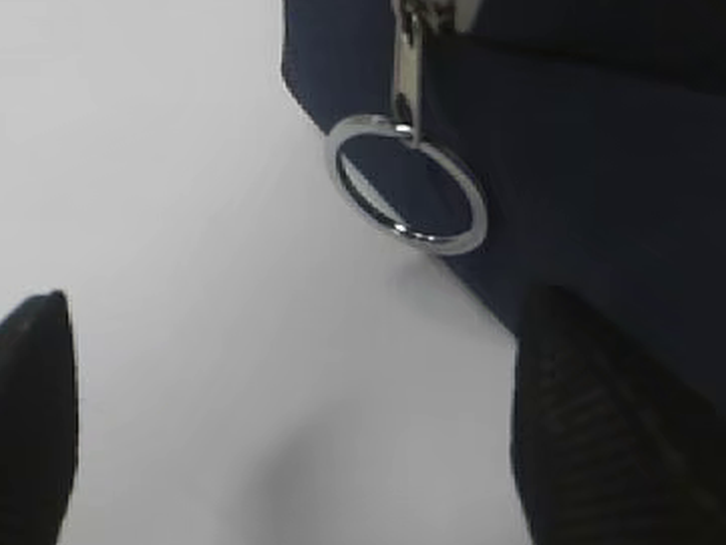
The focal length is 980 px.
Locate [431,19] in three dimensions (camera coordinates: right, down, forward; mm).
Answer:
(9, -35, 133)

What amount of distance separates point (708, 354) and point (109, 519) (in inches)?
4.39

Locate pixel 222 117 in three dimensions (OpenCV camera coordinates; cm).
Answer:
(-3.6, -3.9, 24.7)

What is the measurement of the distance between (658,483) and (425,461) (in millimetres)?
113

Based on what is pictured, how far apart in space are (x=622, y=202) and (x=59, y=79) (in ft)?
0.560

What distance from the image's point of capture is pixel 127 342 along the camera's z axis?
0.212m

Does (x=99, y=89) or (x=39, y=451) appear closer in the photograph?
(x=39, y=451)

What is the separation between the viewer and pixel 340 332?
211mm

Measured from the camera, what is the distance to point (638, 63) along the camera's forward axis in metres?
0.122

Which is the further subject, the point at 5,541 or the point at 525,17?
the point at 525,17

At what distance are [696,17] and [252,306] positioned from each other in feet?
0.415

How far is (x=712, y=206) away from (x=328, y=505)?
94 millimetres

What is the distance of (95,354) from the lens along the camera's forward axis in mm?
211

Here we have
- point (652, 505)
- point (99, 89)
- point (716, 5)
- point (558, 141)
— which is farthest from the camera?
point (99, 89)

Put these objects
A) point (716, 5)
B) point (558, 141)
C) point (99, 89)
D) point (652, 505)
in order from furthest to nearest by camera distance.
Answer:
point (99, 89) → point (558, 141) → point (716, 5) → point (652, 505)

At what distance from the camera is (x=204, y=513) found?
7.52 inches

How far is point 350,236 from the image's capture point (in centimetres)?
22.5

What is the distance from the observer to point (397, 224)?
192 millimetres

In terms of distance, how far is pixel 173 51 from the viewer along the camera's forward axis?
261 mm

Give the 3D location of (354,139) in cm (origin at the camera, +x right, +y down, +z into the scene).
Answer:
(-0.1, -2.4, 17.9)

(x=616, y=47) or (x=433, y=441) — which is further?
(x=433, y=441)

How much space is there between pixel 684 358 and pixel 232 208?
4.42 inches

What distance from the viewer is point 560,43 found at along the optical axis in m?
0.124
